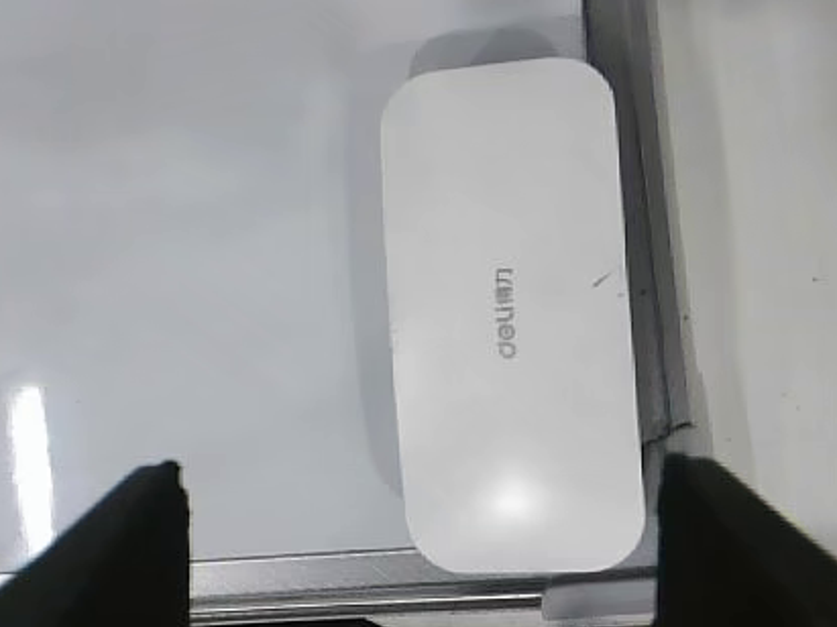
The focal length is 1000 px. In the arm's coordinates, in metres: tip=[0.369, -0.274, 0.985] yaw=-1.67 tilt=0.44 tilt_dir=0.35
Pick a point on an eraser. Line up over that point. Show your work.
Eraser: pixel (504, 345)
Going straight down, the gripper lands at: (513, 394)
Error right in the image: about -0.003 m
Error up in the image: about 0.014 m
Image right, in the arm's axes = (cos(yaw), sin(yaw)) = (cos(-1.67), sin(-1.67)) = (-0.099, -0.995)
Image up, in the arm's axes = (-sin(yaw), cos(yaw)) = (0.995, -0.099)
Move = error right * image right + error up * image up = -0.003 * (-0.099, -0.995) + 0.014 * (0.995, -0.099) = (0.014, 0.002) m
New position = tip + move = (0.369, -0.274) + (0.014, 0.002) = (0.383, -0.272) m
Distance to move = sqrt(0.014^2 + 0.002^2) = 0.014 m
Lined up before moving (within 0.02 m)? 0.014 < 0.02, so yes
